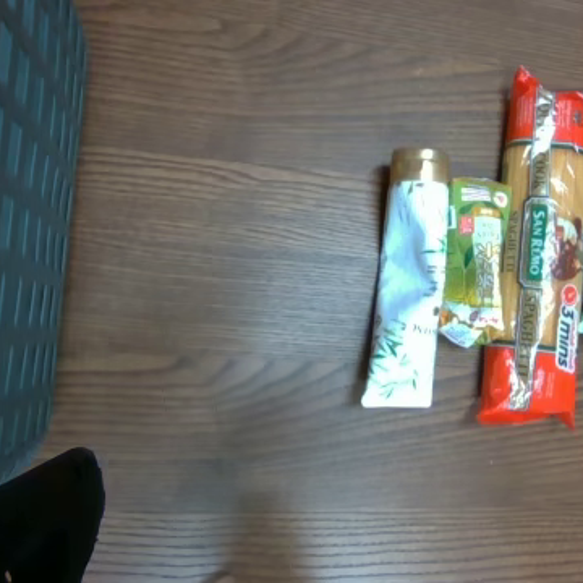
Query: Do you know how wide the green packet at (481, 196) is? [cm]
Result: 4.1 centimetres
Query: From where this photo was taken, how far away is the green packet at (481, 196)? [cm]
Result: 43.6 centimetres
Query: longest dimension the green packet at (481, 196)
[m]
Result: 0.139 metres
